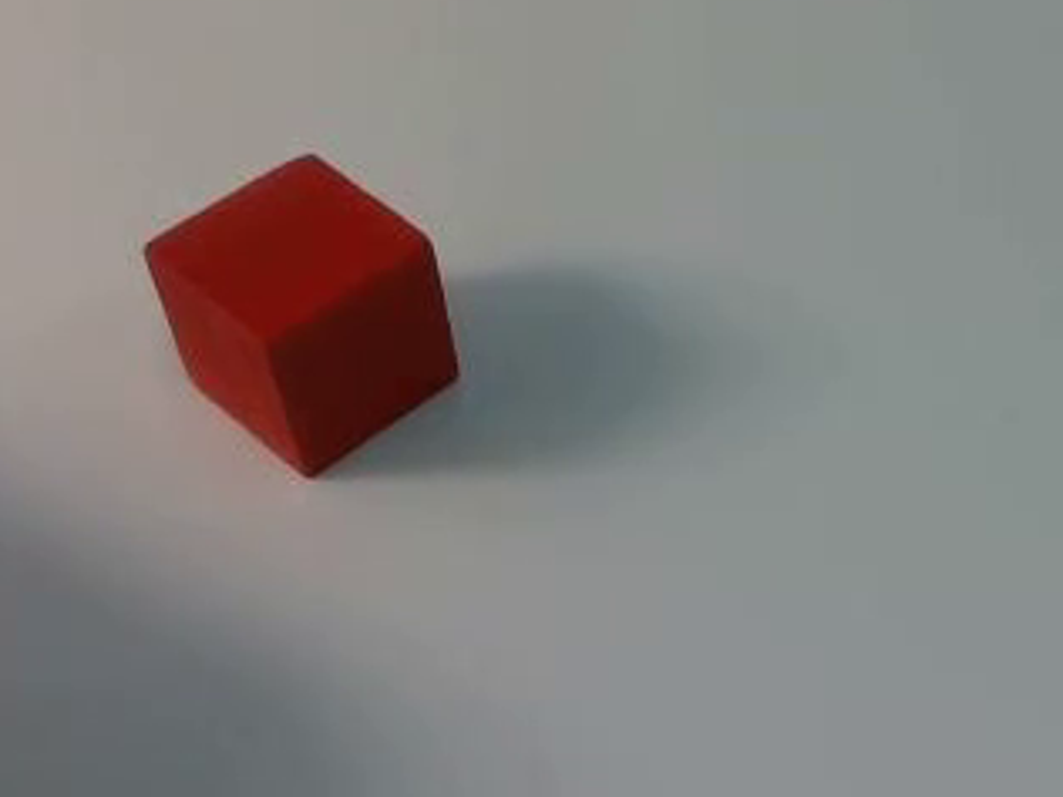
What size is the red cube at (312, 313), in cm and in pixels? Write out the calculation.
Physical span ≈ 6.7 cm
Opposite edges: (232, 191), (386, 425)
Apparent span = √((386 − 232)² + (425 − 191)²) = 280 px
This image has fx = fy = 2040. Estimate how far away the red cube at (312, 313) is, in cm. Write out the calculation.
Distance = focal length × physical span ÷ apparent span = 2040 × 6.7 ÷ 280 = 48.8 cm
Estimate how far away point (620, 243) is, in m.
0.56
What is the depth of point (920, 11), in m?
0.63
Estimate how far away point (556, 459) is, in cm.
51.2
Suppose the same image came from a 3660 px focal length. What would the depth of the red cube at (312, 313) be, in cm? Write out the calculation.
Distance = focal length × physical span ÷ apparent span = 3660 × 6.7 ÷ 280 = 87.6 cm
